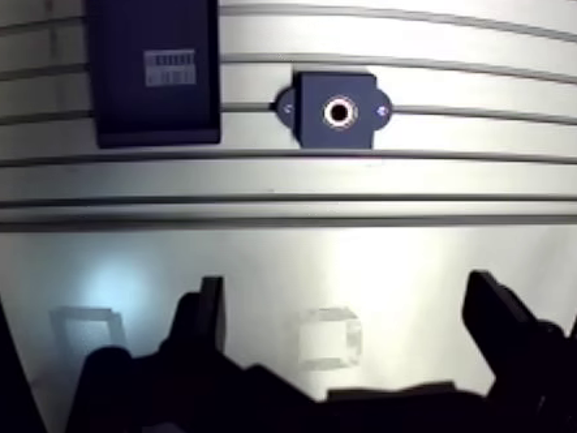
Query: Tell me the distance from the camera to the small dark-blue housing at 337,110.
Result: 491 millimeters
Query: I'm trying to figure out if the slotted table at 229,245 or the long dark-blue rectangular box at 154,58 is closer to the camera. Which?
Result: The long dark-blue rectangular box
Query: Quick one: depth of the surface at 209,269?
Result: 559 millimeters
